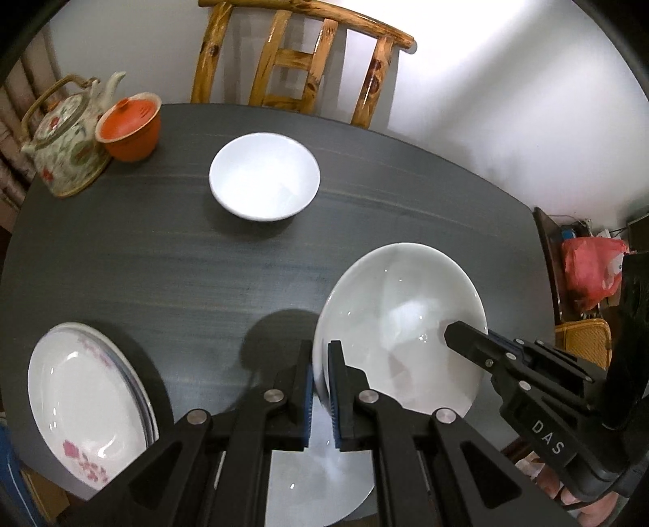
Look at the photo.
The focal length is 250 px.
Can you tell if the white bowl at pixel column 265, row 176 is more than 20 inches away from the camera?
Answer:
no
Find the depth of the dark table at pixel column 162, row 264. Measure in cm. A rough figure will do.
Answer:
The camera is 22 centimetres from the dark table at pixel column 162, row 264.
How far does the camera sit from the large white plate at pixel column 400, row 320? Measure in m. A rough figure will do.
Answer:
Looks like 0.15 metres.
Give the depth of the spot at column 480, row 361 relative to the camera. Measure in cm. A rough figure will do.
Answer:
About 12 centimetres.
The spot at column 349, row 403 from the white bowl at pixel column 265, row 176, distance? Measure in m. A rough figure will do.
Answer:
Looks like 0.26 metres.
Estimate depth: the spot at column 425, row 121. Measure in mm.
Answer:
Maybe 514 millimetres.
